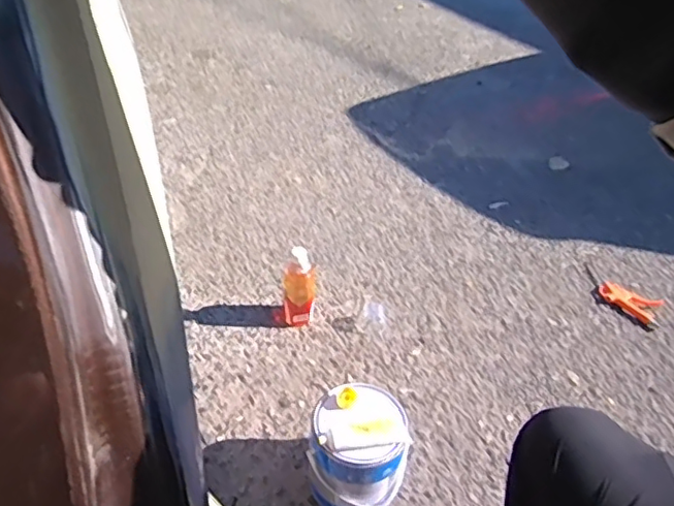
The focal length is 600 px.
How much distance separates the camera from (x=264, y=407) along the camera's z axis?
1174 mm

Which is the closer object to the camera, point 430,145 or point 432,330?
point 432,330

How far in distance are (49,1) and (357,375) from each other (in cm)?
106.6

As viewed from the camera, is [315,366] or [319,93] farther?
[319,93]

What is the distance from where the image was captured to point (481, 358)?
1.299m

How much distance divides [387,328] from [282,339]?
0.236 meters

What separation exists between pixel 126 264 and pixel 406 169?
1678 millimetres

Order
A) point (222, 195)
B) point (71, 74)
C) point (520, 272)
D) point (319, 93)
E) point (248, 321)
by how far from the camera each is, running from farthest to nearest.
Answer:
1. point (319, 93)
2. point (222, 195)
3. point (520, 272)
4. point (248, 321)
5. point (71, 74)

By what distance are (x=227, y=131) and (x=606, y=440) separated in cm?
167.8

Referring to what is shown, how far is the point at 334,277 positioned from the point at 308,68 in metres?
1.329

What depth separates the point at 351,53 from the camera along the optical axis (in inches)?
106.01

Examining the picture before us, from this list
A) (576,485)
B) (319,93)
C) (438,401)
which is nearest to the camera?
(576,485)

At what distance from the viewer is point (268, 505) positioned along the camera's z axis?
102.2 cm

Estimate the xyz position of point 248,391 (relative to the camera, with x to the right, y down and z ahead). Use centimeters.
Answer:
(-17.6, 27.5, 119.8)

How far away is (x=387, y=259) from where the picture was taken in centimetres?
155.1

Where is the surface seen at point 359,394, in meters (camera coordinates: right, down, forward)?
(0.038, 0.234, 0.993)

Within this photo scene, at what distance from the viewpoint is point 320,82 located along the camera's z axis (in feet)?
7.902

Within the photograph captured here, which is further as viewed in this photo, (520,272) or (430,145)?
(430,145)

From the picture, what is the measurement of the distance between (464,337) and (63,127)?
3.870 ft

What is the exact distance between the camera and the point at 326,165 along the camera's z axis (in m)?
1.900

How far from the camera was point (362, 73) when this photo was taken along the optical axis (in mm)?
2509

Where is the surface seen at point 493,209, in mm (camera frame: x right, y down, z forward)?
(462, -129, 1771)

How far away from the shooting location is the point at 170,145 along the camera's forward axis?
1.958 metres
